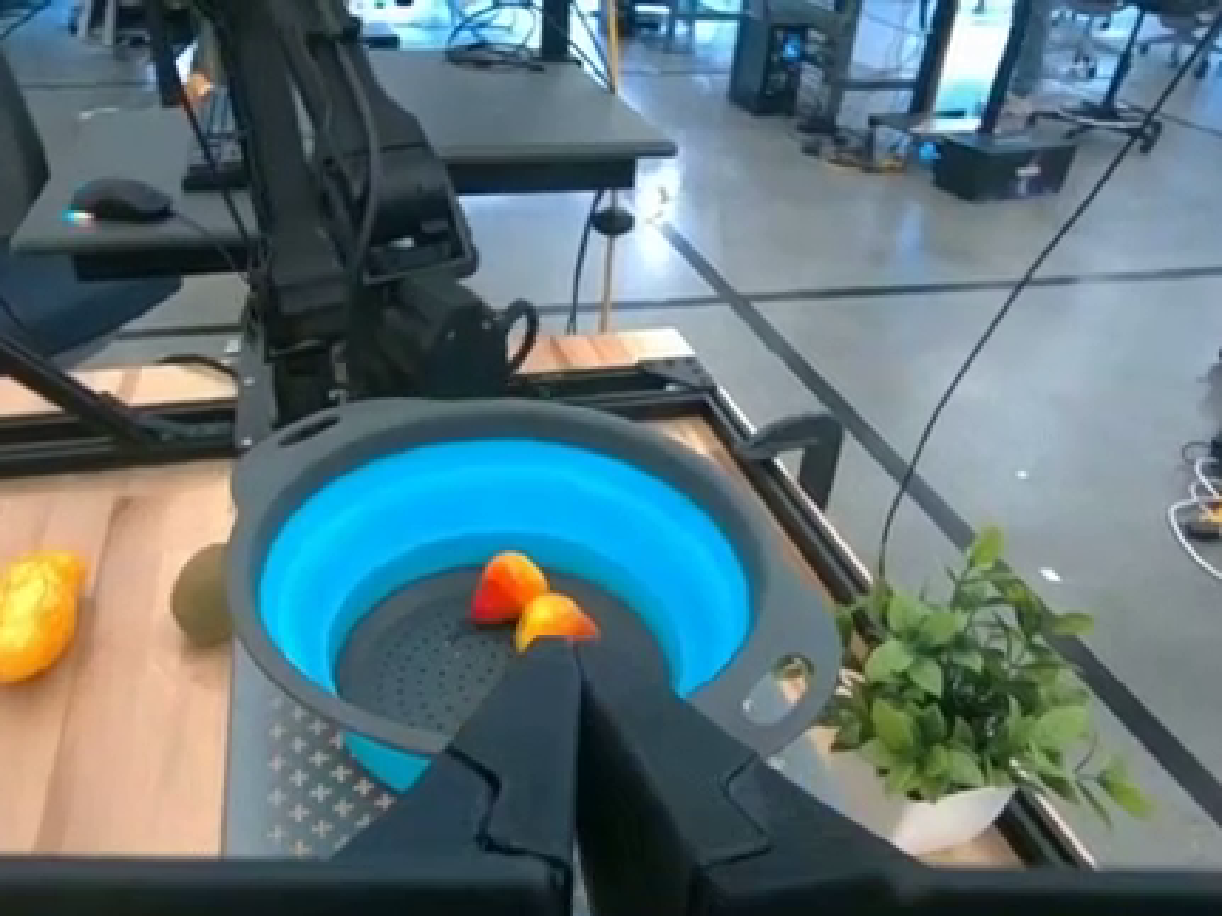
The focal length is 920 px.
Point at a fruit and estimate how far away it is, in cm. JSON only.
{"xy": [514, 582], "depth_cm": 39.9}
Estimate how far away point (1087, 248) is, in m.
3.606
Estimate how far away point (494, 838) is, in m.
0.061
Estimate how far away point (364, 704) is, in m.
0.363
